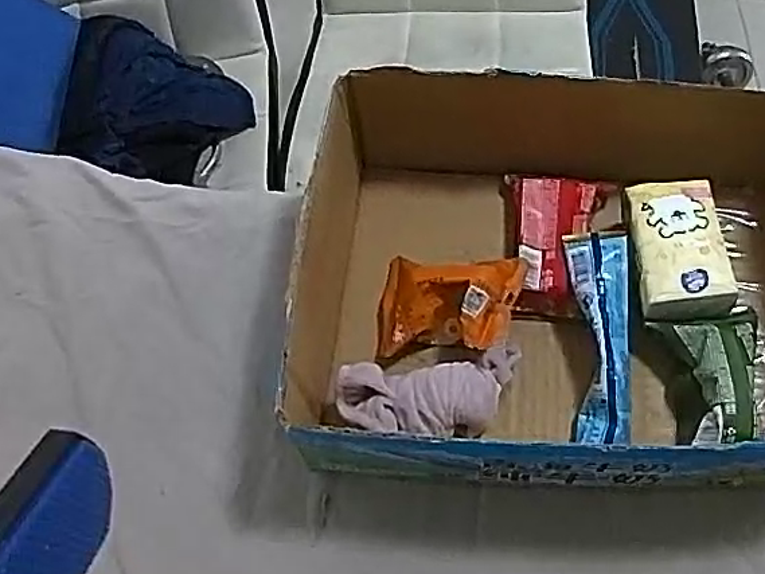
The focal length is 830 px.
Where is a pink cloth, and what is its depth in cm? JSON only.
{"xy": [428, 395], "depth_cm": 45.2}
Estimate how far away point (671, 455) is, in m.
0.382
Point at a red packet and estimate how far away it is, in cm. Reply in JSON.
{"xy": [551, 221], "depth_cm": 53.1}
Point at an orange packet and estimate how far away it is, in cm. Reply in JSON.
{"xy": [443, 304], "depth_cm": 49.1}
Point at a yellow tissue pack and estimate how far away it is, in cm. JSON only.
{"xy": [686, 249], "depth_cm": 49.2}
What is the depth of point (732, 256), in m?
0.538
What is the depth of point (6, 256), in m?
0.544
